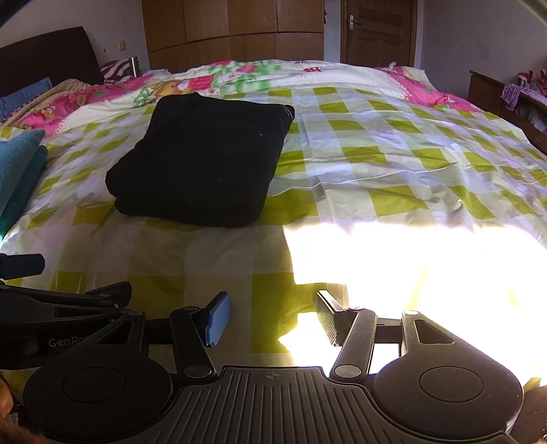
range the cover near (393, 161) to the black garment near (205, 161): 23.8 cm.
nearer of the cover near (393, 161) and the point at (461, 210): The point at (461, 210).
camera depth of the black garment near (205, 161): 23.0 cm.
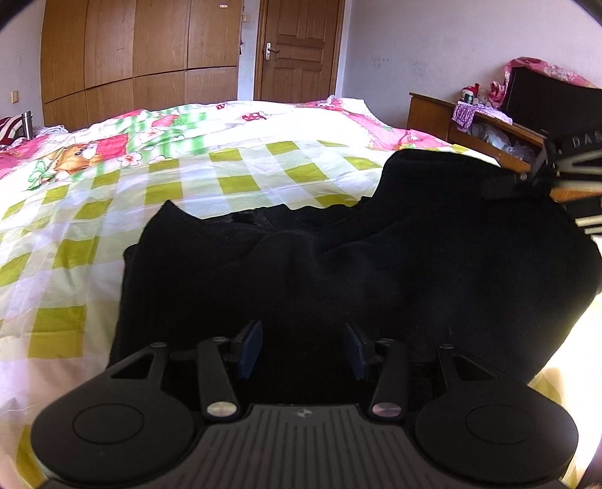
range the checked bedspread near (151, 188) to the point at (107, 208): 7.5 cm.
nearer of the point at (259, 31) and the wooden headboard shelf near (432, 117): The wooden headboard shelf near (432, 117).
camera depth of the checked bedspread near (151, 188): 36.4 cm.
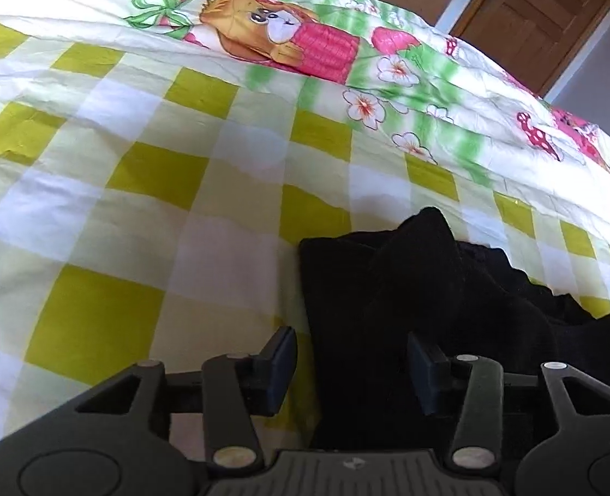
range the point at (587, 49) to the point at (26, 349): 333.9 cm.
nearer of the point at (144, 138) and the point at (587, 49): The point at (144, 138).
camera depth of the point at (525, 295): 31.1 cm.
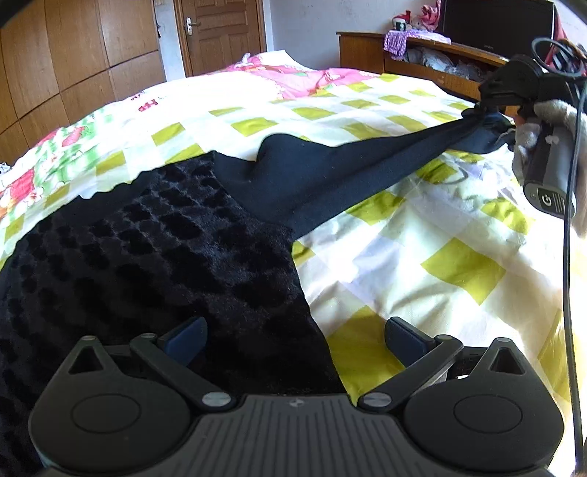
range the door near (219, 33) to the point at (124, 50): 109.4 cm.
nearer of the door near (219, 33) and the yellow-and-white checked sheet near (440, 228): The yellow-and-white checked sheet.
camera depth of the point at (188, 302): 18.0 cm.
